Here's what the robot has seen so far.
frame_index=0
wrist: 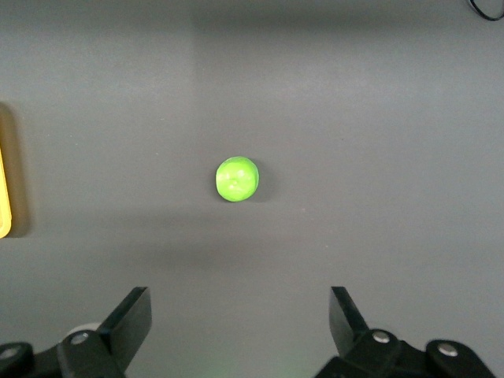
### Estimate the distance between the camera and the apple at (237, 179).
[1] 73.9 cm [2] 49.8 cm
2

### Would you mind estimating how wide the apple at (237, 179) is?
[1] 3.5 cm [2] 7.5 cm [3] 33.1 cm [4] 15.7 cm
2

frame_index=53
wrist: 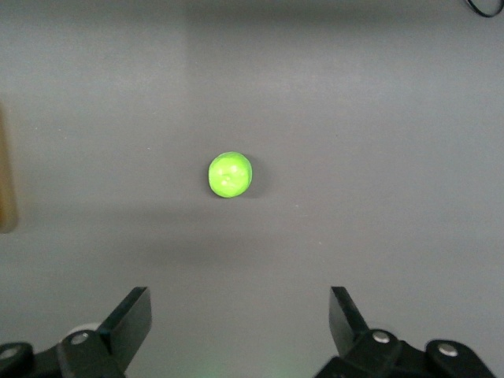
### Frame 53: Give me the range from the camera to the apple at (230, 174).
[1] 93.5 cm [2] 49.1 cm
2

